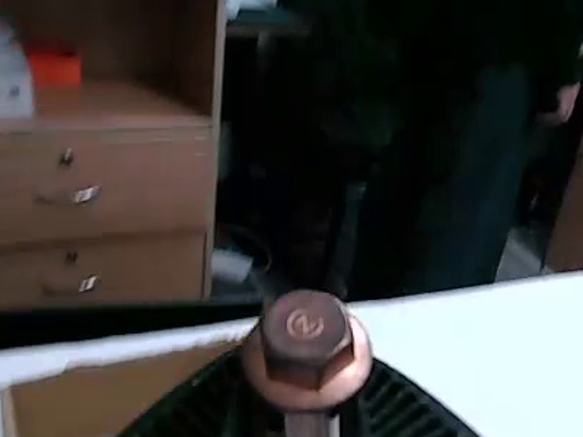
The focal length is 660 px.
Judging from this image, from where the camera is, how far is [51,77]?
105.7 cm

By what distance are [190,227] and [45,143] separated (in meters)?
0.249

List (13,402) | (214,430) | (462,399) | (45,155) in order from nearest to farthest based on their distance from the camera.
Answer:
(214,430) → (13,402) → (462,399) → (45,155)

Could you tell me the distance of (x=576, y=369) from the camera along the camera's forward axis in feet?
1.563

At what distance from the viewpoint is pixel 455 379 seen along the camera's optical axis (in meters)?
0.450

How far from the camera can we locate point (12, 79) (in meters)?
0.946

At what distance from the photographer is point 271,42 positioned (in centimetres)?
147.1

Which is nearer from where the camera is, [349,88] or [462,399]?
[462,399]

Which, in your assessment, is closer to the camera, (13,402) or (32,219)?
(13,402)

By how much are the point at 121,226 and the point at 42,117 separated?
189 mm

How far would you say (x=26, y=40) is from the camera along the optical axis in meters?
1.075

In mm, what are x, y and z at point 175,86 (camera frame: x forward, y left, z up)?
(1123, 193, 220)

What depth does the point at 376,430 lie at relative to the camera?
99 millimetres

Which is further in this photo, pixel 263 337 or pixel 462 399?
pixel 462 399

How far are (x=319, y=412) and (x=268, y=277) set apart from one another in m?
1.315

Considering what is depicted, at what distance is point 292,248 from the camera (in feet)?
5.029

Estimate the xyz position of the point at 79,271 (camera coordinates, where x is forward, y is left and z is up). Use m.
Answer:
(1.022, 0.322, -0.081)

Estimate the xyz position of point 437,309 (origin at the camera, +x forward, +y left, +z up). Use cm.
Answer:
(52.0, -11.7, -7.3)

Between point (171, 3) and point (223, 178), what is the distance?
0.559 metres

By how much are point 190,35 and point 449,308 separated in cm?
69.7

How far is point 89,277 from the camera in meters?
1.034

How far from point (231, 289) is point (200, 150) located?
43.1 centimetres

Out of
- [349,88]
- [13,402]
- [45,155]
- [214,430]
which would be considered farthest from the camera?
[349,88]
